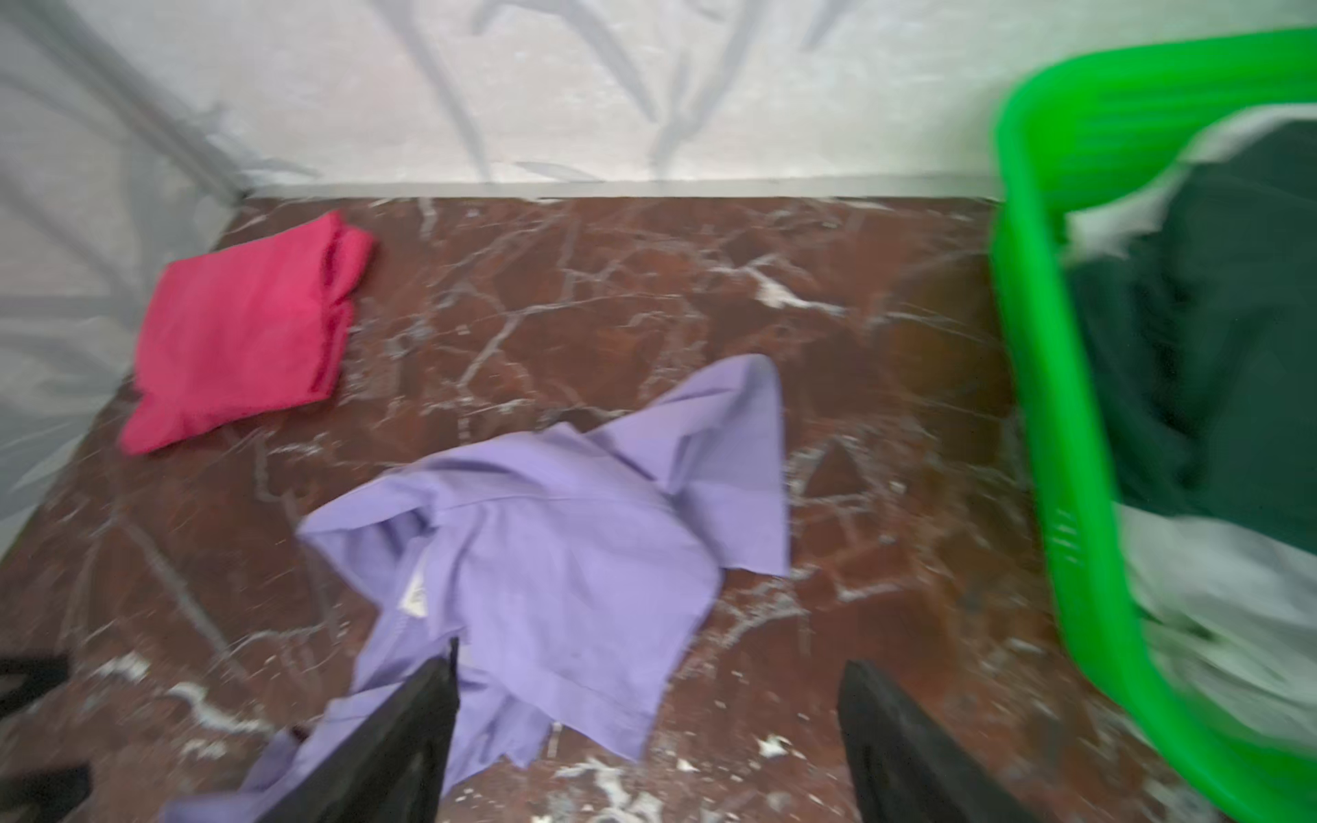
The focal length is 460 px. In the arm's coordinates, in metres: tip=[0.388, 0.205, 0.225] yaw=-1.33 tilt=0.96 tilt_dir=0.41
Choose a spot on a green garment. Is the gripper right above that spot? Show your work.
Green garment: pixel (1173, 355)
Where the gripper would land: (721, 670)
Error right in the picture ≈ 0.231 m
Error up in the picture ≈ 0.124 m
Picture right, in the arm's axes = (cos(yaw), sin(yaw)) = (cos(-1.33), sin(-1.33)) = (0.238, -0.971)
Picture up, in the arm's axes = (-sin(yaw), cos(yaw)) = (0.971, 0.238)
Move = error right × picture right + error up × picture up = 0.231 × (0.238, -0.971) + 0.124 × (0.971, 0.238) = (0.175, -0.195) m
New position = tip + move = (0.388, 0.205) + (0.175, -0.195) = (0.563, 0.010) m
Distance to move = √(0.175² + (-0.195)²) = 0.262 m
Lined up (within 0.02 m)? 0.262 ≥ 0.02, so no
